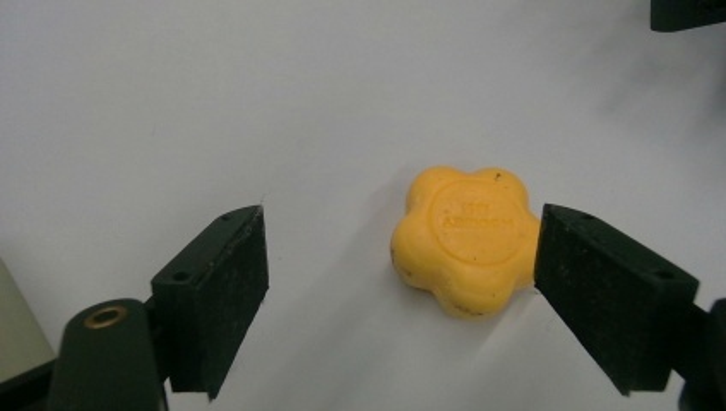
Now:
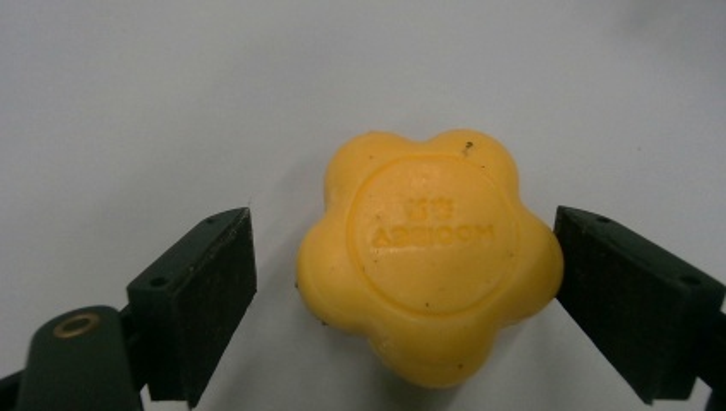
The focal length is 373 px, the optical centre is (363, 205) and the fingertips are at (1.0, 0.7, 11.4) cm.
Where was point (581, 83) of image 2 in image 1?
[573, 143]
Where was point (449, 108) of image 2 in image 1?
[482, 158]
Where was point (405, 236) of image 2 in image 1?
[461, 222]
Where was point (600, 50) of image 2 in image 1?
[587, 121]
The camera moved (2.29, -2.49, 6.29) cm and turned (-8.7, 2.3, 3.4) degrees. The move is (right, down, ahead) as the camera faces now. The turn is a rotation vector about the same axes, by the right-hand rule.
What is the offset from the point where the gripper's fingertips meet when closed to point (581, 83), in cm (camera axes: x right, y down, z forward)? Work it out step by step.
Match in image 1: (573, 143)
Lens distortion: small
Corrected for the turn = (573, 143) rotated by (8.7, -2.3, -3.4) degrees = (556, 73)
Shift in x = 556 - 581 = -25 px
Pixels from centre = 556 - 363 = 193 px
Depth = (focal length · move right - pixels from centre · move ahead) / shift = (373 · 2.29 - 193 · 6.29) / (-25) = (854.17 - 1213.97) / (-25) = -359.8 / (-25) = 14.4 cm
Right of the camera = (x - centre x) · depth / focal length = (581 - 363) · 14.4 / 373 = 8.4 cm
Down from the camera = (y - centre y) · depth / focal length = (83 - 205) · 14.4 / 373 = -4.7 cm
From the fingertips = (right, down, depth) - fingertips = (8.4, -4.7, 14.4) - (1.0, 0.7, 11.4) = (7.4, -5.4, 3.0) cm
If I closed now, would that point be between the fingertips? no
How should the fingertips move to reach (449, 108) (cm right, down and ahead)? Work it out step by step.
Match in image 1: (482, 158)
Lens distortion: small
Corrected for the turn = (482, 158) rotated by (8.7, -2.3, -3.4) degrees = (465, 93)
Shift in x = 465 - 449 = 16 px
Pixels from centre = 465 - 363 = 102 px
Depth = (focal length · move right - pixels from centre · move ahead) / shift = (373 · 2.29 - 102 · 6.29) / 16 = (854.17 - 641.58) / 16 = 212.59 / 16 = 13.3 cm
Right of the camera = (x - centre x) · depth / focal length = (449 - 363) · 13.3 / 373 = 3.1 cm
Down from the camera = (y - centre y) · depth / focal length = (108 - 205) · 13.3 / 373 = -3.5 cm
From the fingertips = (right, down, depth) - fingertips = (3.1, -3.5, 13.3) - (1.0, 0.7, 11.4) = (2.1, -4.2, 1.9) cm
If I closed now, would that point be between the fingertips? no
